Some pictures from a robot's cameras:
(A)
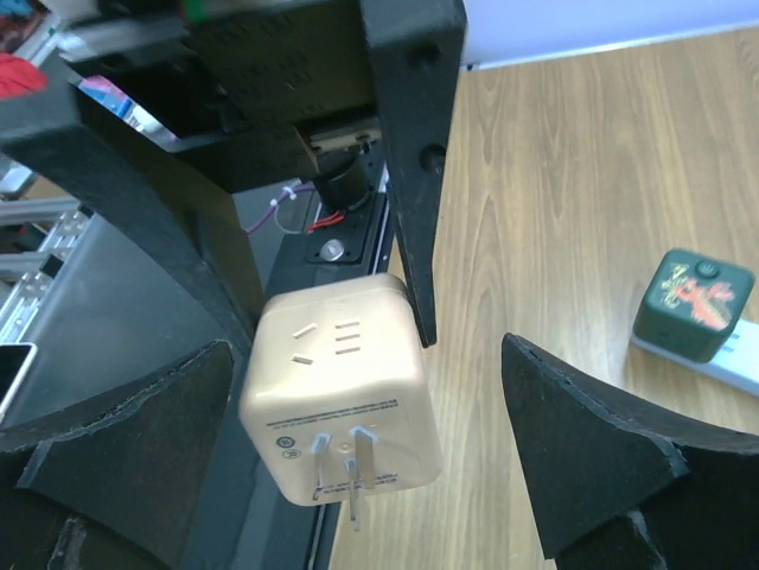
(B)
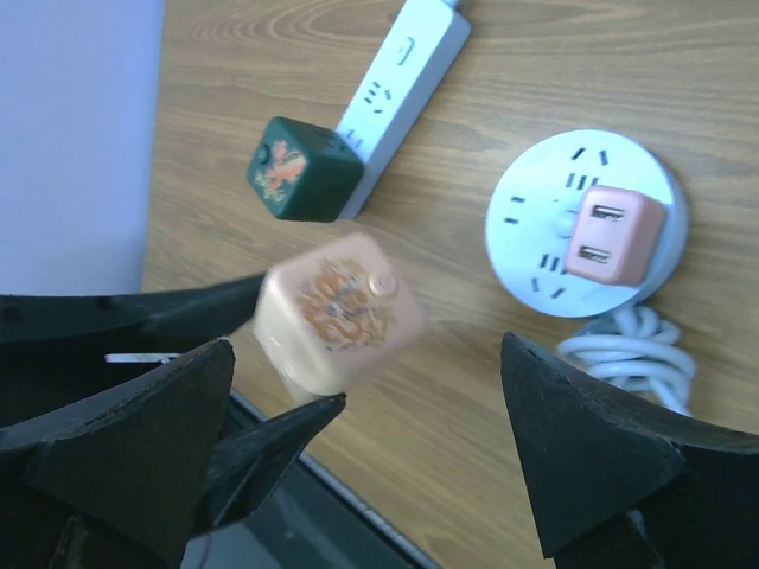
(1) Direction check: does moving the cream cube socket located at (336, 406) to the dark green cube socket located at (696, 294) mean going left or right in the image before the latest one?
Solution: Right
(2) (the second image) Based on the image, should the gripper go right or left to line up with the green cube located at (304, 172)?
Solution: Left
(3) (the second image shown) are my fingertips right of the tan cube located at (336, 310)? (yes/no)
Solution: Yes
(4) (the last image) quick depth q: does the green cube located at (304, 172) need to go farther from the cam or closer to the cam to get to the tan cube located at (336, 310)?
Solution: Closer
